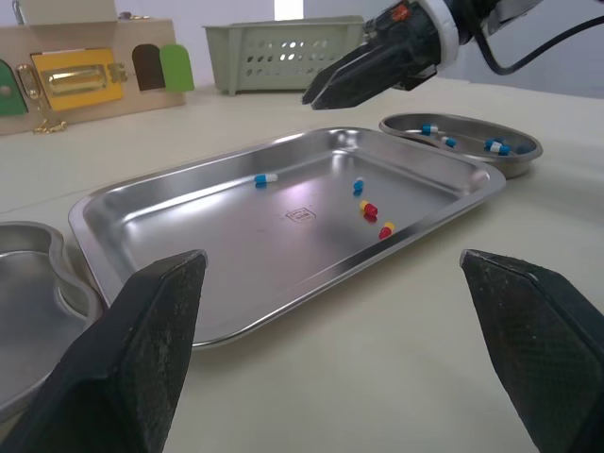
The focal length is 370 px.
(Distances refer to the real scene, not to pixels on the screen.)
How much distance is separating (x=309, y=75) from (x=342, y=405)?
604 millimetres

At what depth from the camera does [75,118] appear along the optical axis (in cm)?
54.3

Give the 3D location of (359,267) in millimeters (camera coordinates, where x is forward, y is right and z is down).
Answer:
(196, 30, 21)

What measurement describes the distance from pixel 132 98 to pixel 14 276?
42.6cm

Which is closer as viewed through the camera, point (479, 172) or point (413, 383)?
point (413, 383)

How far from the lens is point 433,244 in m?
0.250

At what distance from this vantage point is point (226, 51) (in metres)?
0.629

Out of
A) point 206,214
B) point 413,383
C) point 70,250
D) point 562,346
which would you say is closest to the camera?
point 562,346

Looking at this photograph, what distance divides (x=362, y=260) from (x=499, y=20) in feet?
0.713

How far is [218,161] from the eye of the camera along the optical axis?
0.338 metres

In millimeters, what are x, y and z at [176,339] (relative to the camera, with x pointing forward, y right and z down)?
(78, -26, 24)

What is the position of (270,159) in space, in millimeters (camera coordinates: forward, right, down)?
(369, -32, -67)

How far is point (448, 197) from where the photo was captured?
0.306m

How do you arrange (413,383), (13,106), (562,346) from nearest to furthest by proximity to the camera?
(562,346) < (413,383) < (13,106)

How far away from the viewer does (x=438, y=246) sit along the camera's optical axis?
0.248m

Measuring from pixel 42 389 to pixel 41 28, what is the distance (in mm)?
580

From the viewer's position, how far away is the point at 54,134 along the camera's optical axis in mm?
509

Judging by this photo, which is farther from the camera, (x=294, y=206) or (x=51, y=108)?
(x=51, y=108)

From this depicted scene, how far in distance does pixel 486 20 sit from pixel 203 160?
0.254 meters

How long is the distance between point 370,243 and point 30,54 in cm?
51.2

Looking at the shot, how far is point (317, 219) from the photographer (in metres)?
0.284

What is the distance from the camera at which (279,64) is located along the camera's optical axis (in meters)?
0.646

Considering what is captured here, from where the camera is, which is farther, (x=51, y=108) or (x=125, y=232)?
(x=51, y=108)
